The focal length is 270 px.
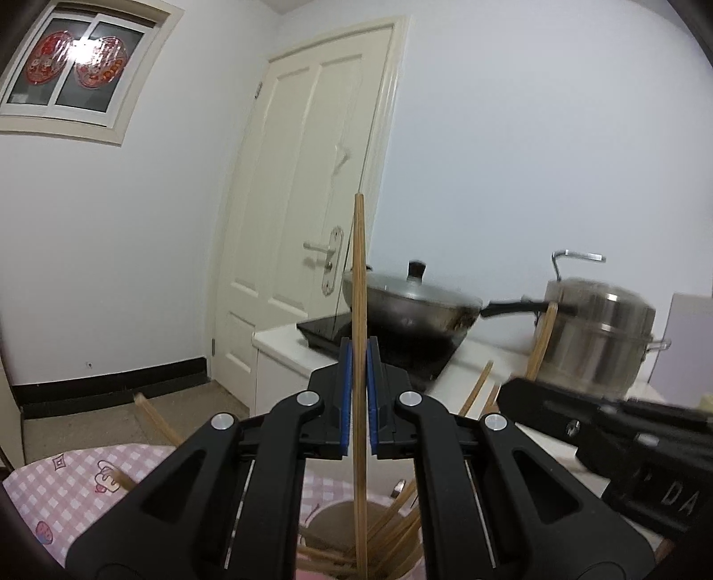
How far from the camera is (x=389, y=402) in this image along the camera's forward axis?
0.079 m

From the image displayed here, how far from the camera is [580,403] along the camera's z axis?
0.065 metres

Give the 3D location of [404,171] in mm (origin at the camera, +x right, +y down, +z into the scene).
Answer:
(153, -342, 866)

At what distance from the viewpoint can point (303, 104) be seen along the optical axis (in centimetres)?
110.3

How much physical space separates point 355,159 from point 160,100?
1.088 m

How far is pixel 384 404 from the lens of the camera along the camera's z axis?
7.7 cm

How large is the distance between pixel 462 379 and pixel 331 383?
47.8 centimetres

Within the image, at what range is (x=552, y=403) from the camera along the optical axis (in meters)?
0.071

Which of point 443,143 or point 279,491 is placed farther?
point 443,143

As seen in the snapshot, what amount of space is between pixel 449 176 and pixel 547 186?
12.35 inches

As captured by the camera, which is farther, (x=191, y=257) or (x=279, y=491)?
(x=191, y=257)

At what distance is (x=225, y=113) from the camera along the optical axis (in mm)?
1254

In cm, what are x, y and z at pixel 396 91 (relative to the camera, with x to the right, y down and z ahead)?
(14.4, -69.1, 87.0)

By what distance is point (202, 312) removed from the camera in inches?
56.92

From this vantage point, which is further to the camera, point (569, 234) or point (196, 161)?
point (196, 161)

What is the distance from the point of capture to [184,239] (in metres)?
1.272

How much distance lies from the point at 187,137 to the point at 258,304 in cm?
97.2

